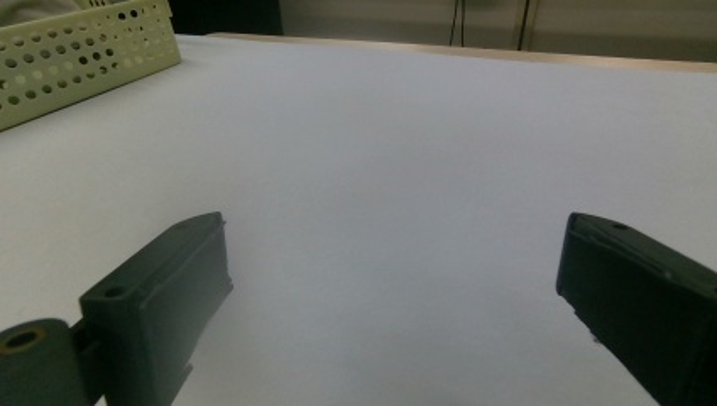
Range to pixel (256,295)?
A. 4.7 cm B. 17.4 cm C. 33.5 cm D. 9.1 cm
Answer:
B.
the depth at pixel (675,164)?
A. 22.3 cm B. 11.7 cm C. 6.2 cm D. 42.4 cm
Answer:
A.
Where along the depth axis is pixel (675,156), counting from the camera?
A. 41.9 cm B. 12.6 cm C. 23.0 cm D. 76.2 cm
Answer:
C.
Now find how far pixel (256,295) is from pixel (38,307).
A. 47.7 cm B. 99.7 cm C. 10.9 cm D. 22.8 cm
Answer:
C.
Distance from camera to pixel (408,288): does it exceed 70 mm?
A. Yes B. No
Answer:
A.
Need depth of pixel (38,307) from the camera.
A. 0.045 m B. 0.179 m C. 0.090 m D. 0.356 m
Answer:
B.
